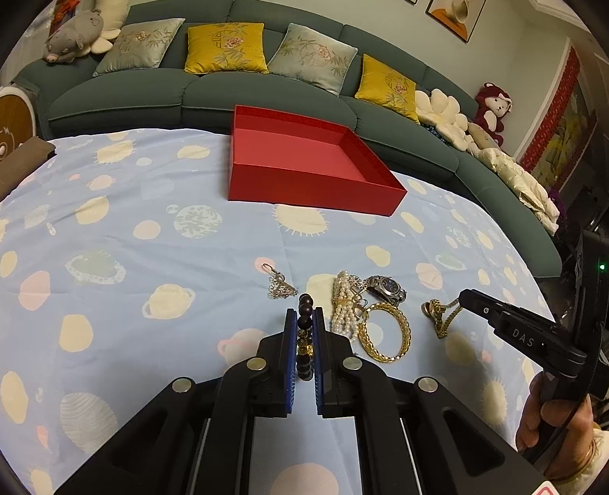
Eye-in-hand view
The spot at (x=355, y=151) from the spot at (x=385, y=358), distance, in inches?
15.4 inches
Give the 3D distance separating the spot at (x=318, y=180) and the spot at (x=221, y=56). Measure in inches.
43.0 inches
Which would the camera see as farther away: the spot at (x=318, y=180) or the spot at (x=385, y=358)?
the spot at (x=318, y=180)
From where the camera stands, is the spot at (x=276, y=349) or the spot at (x=221, y=56) closer?
the spot at (x=276, y=349)
Looking at this photo, what's the depth of the spot at (x=287, y=379), in inches?
2.7 inches
Tell me the distance from the viewpoint to the spot at (x=404, y=323). Measure in inches.
8.7 inches
how far the spot at (x=404, y=323) from the spot at (x=276, y=349)
Measure in inches.
7.1 inches
What is the depth value of the spot at (x=355, y=151), in inches?
17.7 inches
